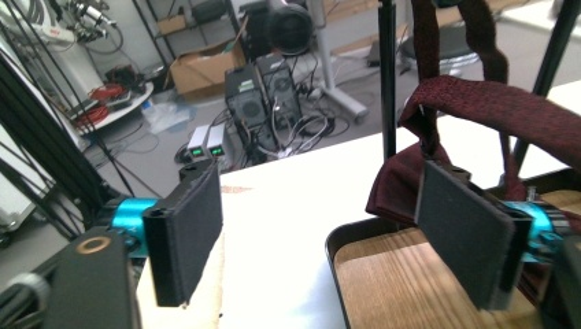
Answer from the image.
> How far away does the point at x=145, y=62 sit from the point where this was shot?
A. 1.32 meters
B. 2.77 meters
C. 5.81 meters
B
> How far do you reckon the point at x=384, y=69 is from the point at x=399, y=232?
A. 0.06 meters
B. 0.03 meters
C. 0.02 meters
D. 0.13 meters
D
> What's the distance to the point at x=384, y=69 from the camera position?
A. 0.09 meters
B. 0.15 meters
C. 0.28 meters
B
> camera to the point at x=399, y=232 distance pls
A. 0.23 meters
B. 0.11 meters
A
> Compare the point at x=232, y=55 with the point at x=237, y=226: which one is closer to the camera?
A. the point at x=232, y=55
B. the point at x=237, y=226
B
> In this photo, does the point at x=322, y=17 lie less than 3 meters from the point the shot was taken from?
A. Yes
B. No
A
